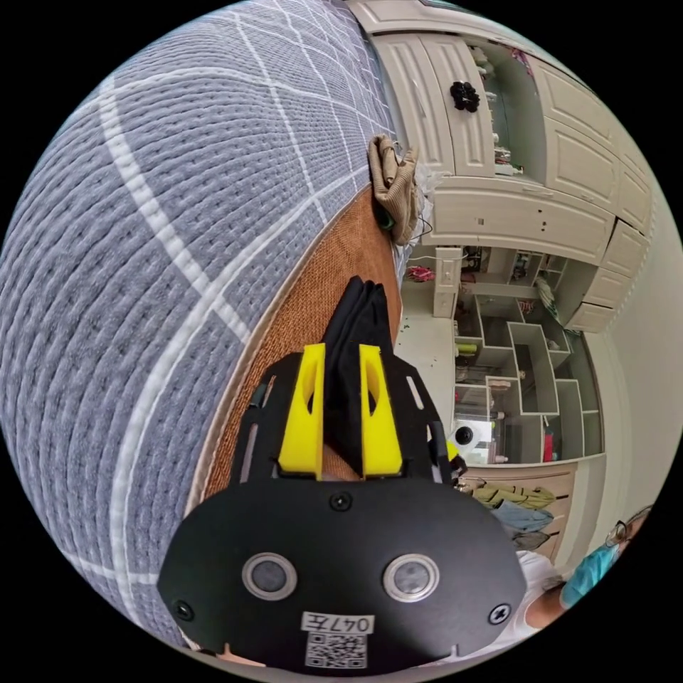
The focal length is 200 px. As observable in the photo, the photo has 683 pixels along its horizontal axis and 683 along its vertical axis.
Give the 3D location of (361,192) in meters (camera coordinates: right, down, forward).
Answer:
(0.055, -0.530, 0.564)

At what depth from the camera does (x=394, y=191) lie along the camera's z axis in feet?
1.963

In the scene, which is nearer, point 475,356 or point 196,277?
point 196,277

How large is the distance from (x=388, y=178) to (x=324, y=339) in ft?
2.255

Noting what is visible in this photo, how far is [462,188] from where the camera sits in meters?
1.349

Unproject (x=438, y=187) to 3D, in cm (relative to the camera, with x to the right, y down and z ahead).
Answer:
(88.7, -153.1, 142.4)

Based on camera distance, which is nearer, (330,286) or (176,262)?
(176,262)

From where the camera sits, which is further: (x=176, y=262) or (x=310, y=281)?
(x=310, y=281)

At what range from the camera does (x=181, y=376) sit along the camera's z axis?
0.459 ft

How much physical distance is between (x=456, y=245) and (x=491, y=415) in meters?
2.329

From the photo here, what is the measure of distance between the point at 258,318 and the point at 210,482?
0.647 ft

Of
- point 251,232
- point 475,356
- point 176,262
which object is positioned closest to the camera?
point 176,262

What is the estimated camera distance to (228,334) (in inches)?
7.43

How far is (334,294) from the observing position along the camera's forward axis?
0.446 m

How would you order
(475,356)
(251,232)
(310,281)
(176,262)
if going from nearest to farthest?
1. (176,262)
2. (251,232)
3. (310,281)
4. (475,356)

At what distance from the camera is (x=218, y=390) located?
0.179 metres

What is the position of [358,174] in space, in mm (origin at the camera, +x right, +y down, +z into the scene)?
(46, -600, 541)

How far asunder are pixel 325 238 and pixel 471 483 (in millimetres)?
3116

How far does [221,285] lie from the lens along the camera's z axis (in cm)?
17.5

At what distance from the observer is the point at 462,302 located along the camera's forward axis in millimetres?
3490

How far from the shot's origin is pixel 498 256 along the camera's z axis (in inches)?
109.14

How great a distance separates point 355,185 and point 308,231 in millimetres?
392

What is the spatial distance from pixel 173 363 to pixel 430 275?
2.549 meters
